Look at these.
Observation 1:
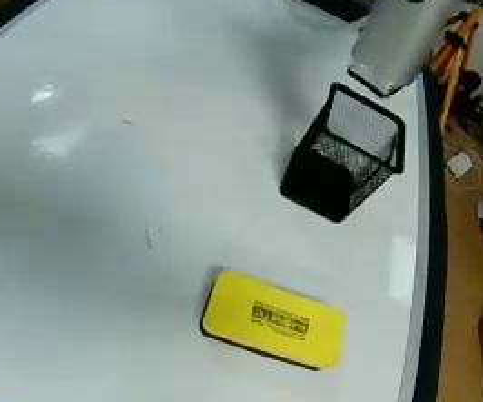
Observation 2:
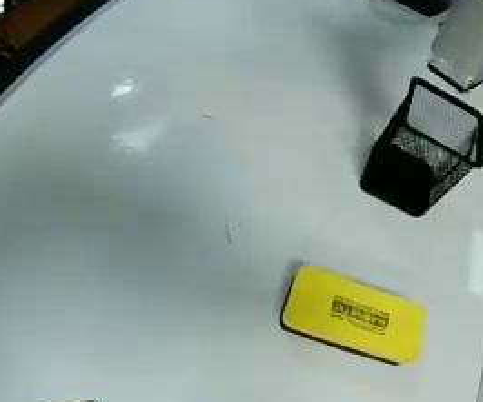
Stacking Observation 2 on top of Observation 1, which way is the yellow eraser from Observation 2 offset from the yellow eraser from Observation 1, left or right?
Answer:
right
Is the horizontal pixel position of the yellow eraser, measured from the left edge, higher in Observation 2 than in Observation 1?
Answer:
yes
